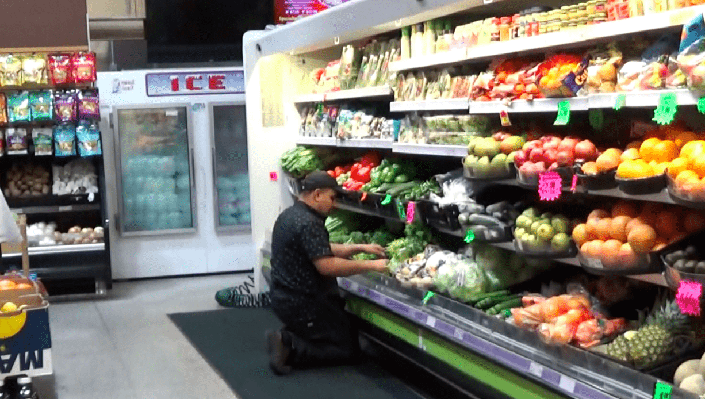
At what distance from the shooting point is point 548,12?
4.49m

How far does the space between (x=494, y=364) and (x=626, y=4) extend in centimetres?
179

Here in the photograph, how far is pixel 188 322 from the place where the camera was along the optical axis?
27.0ft

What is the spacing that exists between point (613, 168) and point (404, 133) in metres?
2.33

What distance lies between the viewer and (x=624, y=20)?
379cm

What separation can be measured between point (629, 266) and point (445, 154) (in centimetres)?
184

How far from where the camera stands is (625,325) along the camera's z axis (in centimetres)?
419

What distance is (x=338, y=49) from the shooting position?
831cm

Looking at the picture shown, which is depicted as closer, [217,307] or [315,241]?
[315,241]

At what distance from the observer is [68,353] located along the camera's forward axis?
7.29 m

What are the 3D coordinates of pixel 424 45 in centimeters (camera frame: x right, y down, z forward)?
(44, -94, 582)

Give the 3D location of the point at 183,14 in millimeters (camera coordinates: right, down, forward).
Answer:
(-1974, -2162, 11177)

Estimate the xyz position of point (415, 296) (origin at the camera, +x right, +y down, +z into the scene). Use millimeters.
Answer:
(365, 566, 5519)

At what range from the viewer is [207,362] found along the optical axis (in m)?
6.82

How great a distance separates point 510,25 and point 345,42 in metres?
3.07

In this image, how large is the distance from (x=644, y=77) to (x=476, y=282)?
1.77 m

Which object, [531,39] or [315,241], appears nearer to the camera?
[531,39]

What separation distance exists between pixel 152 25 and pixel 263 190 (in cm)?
329

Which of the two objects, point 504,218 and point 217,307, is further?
point 217,307

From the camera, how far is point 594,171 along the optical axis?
400cm

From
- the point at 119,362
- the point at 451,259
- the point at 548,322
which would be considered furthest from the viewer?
the point at 119,362

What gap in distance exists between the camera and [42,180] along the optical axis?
9.70m

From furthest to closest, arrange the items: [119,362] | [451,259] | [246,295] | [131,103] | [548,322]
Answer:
[131,103] → [246,295] → [119,362] → [451,259] → [548,322]
